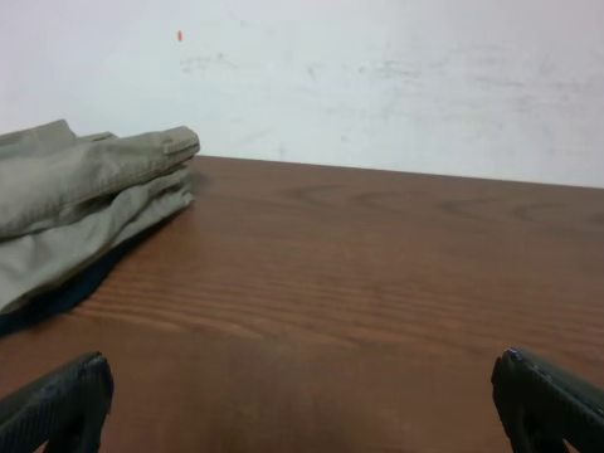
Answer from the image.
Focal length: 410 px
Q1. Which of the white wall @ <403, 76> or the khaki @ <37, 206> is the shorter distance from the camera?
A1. khaki

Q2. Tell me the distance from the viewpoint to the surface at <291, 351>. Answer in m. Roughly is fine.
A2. 0.31

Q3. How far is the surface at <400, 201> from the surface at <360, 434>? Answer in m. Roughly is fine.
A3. 0.33

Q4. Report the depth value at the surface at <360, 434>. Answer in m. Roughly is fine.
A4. 0.25

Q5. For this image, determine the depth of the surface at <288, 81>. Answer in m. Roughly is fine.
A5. 0.55

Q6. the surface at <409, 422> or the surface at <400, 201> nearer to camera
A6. surface at <409, 422>

